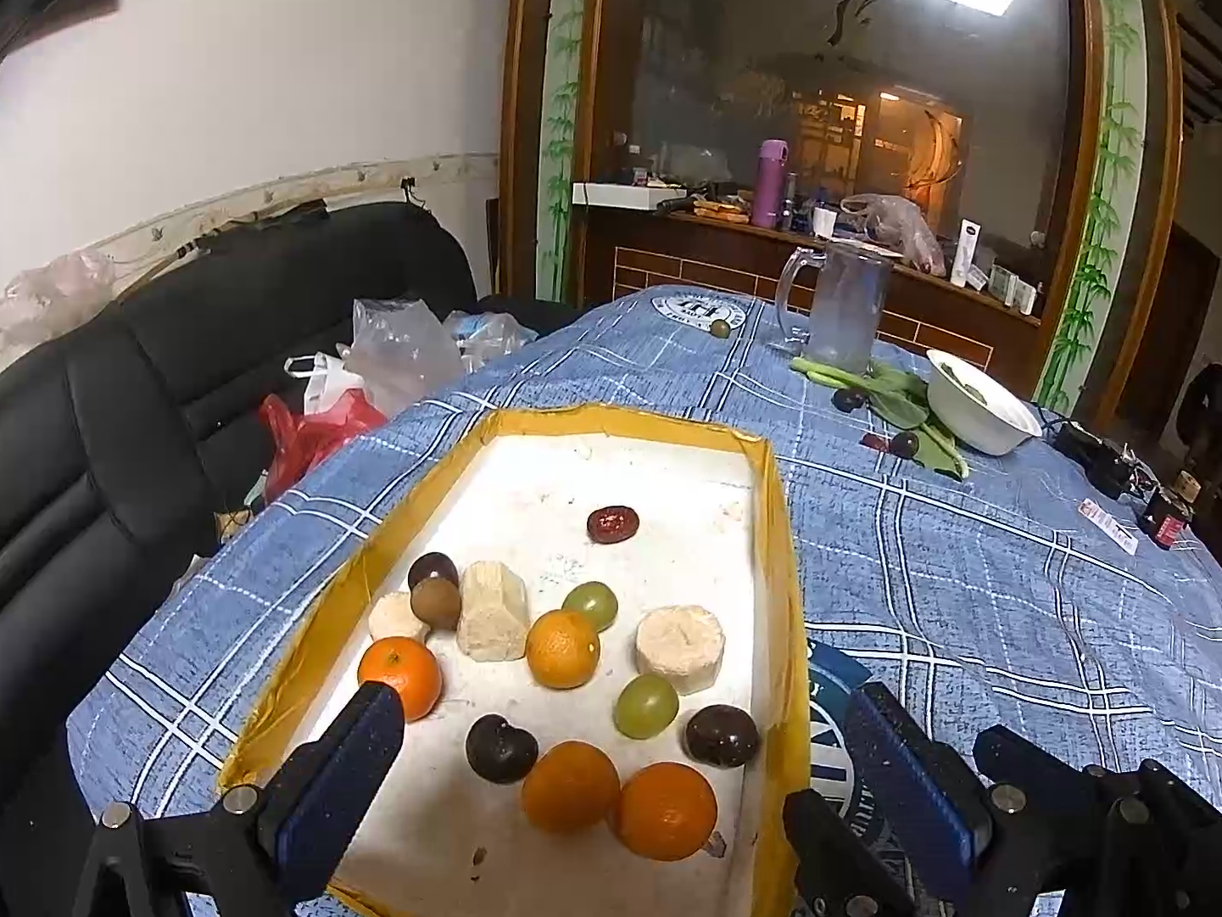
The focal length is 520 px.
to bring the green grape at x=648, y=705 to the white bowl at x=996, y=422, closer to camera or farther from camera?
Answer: Farther.
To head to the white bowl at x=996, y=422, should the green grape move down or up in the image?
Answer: Up.
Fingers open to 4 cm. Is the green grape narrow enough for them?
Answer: Yes.
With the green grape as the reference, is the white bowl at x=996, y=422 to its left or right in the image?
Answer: Right.
